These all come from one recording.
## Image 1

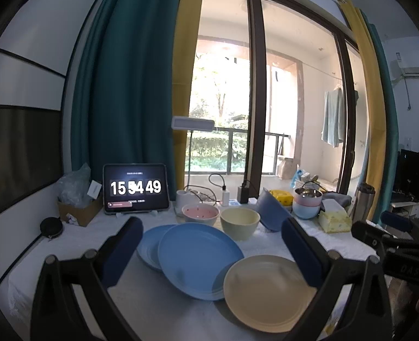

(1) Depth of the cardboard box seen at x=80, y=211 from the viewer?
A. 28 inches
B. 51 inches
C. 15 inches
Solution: C. 15 inches
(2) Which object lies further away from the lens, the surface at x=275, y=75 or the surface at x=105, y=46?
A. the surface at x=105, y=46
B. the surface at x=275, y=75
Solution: B. the surface at x=275, y=75
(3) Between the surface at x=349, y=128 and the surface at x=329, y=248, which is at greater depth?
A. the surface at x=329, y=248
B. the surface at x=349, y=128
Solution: B. the surface at x=349, y=128
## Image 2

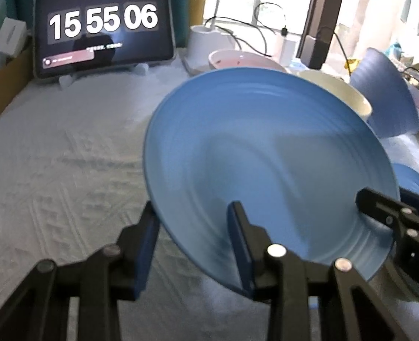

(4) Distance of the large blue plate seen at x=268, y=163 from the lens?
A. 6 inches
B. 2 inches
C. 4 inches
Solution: A. 6 inches
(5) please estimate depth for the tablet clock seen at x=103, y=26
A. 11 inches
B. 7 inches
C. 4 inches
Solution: A. 11 inches
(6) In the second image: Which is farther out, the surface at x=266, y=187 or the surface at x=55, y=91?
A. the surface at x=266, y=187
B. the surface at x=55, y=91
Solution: B. the surface at x=55, y=91
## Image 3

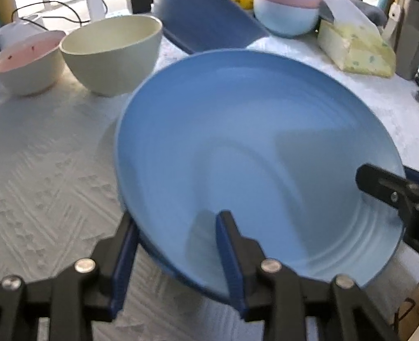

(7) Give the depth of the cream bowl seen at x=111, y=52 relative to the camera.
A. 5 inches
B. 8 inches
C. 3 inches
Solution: B. 8 inches
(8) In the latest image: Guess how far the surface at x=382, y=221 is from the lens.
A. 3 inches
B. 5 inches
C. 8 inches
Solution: B. 5 inches
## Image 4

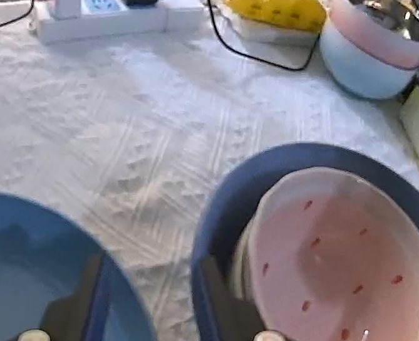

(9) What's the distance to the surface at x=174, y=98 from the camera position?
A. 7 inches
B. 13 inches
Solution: B. 13 inches
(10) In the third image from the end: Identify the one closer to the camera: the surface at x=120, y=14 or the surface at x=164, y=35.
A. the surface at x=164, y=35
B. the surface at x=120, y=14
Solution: B. the surface at x=120, y=14
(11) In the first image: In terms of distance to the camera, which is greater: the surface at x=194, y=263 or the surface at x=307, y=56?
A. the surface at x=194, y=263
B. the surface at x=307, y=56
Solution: B. the surface at x=307, y=56
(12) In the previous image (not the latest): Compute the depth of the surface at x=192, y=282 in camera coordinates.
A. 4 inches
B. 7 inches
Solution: A. 4 inches
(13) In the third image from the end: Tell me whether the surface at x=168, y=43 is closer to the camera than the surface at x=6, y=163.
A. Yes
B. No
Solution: B. No
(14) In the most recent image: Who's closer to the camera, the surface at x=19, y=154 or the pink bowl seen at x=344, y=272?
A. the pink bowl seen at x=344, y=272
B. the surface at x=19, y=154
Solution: A. the pink bowl seen at x=344, y=272
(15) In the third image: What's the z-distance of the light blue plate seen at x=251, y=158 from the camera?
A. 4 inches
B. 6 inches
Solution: B. 6 inches
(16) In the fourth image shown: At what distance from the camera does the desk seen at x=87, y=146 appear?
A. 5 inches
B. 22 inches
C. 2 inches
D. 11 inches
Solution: D. 11 inches
